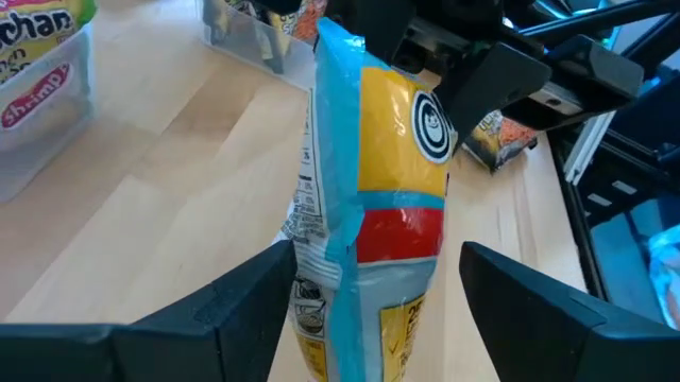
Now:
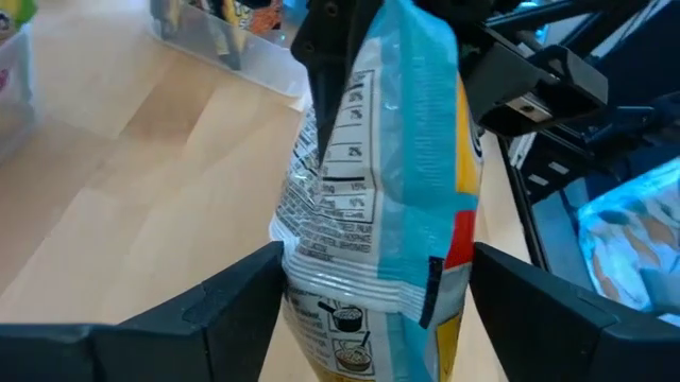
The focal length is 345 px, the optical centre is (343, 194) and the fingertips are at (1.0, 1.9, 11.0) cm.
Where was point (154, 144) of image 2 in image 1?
[195, 141]
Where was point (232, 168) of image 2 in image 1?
[267, 167]
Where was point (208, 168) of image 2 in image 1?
[245, 165]
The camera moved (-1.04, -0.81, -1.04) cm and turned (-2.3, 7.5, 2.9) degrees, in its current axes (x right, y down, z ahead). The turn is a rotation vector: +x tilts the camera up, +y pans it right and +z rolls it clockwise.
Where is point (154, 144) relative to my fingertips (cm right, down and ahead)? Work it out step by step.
In image 1: (195, 141)
Lens distortion: small
Corrected for the turn = (195, 141) rotated by (2.3, -7.5, -2.9) degrees = (134, 132)
Shift in x = 134 - 154 = -20 px
Pixels from centre = 134 - 343 = -209 px
Depth = (focal length × move right - pixels from centre × move ahead) / shift = (345 × (-1.04) - (-209) × (-1.04)) / (-20) = (-358.8 - 217.36) / (-20) = -576.16 / (-20) = 28.8 cm
Right of the camera = (x - centre x) × depth / focal length = (154 - 343) × 28.8 / 345 = -15.8 cm
Down from the camera = (y - centre y) × depth / focal length = (144 - 194) × 28.8 / 345 = -4.2 cm
From the fingertips = (right, down, depth) - fingertips = (-15.8, -4.2, 28.8) - (1.0, 1.9, 11.0) = (-16.8, -6.1, 17.8) cm
Between the fingers? no
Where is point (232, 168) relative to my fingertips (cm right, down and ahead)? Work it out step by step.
In image 1: (267, 167)
Lens distortion: small
Corrected for the turn = (267, 167) rotated by (2.3, -7.5, -2.9) degrees = (216, 157)
Shift in x = 216 - 232 = -16 px
Pixels from centre = 216 - 343 = -127 px
Depth = (focal length × move right - pixels from centre × move ahead) / shift = (345 × (-1.04) - (-127) × (-1.04)) / (-16) = (-358.8 - 132.08) / (-16) = -490.88 / (-16) = 30.7 cm
Right of the camera = (x - centre x) × depth / focal length = (232 - 343) × 30.7 / 345 = -9.9 cm
Down from the camera = (y - centre y) × depth / focal length = (168 - 194) × 30.7 / 345 = -2.3 cm
From the fingertips = (right, down, depth) - fingertips = (-9.9, -2.3, 30.7) - (1.0, 1.9, 11.0) = (-10.9, -4.2, 19.7) cm
Between the fingers? no
